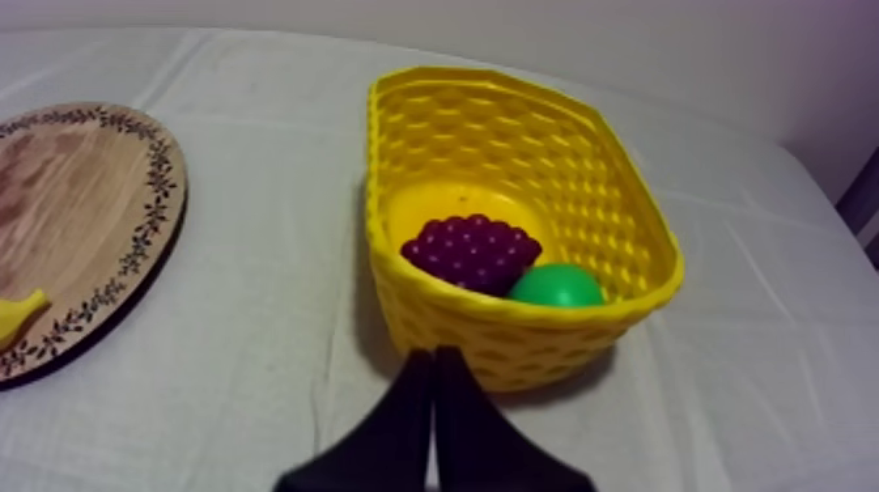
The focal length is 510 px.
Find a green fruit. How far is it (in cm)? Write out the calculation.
Position in the image: (559, 287)
Endpoints: (516, 283), (601, 288)
Size in pixels = sqrt((601 - 516)^2 + (288 - 283)^2) = 85 px
Actual size: about 5.2 cm
Depth = focal length * actual size / size in pixels = 510 * 5.2 / 85 = 31.2 cm
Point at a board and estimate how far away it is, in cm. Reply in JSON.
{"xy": [80, 223], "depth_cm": 30.1}
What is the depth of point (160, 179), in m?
0.335
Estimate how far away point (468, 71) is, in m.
0.356
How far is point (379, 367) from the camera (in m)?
0.293
